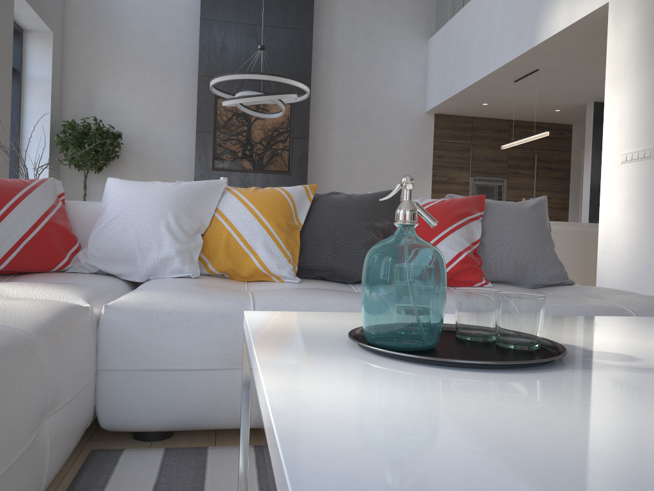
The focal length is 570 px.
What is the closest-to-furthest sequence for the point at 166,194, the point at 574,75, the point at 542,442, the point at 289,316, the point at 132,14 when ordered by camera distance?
the point at 542,442 → the point at 289,316 → the point at 166,194 → the point at 574,75 → the point at 132,14

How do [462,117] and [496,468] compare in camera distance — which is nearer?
[496,468]

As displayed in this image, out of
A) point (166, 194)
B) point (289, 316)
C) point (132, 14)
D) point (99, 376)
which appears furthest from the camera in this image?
point (132, 14)

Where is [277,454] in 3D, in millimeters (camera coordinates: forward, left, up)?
(446, 39, -165)

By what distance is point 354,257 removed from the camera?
2.25m

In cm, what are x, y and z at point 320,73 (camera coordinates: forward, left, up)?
(804, 10, 243)

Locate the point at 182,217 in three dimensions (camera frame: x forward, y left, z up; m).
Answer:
(2.19, 0.56, 0.11)

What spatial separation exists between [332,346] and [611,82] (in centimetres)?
427

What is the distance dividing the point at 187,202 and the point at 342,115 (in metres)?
6.16

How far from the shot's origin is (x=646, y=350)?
922 millimetres

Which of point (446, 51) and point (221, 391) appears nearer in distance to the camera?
point (221, 391)

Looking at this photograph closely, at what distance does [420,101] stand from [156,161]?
3.86 m

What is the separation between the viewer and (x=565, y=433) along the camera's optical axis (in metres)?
0.50

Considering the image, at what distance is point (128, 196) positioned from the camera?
224 cm

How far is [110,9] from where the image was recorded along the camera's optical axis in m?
7.52

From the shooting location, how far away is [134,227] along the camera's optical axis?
214 centimetres

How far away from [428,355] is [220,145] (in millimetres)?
7015

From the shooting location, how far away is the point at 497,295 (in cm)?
89

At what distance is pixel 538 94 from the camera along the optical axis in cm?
710

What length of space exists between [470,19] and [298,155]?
2731mm

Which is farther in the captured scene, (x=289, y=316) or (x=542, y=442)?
(x=289, y=316)

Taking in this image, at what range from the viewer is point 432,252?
0.83m

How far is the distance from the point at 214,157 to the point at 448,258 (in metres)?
5.65
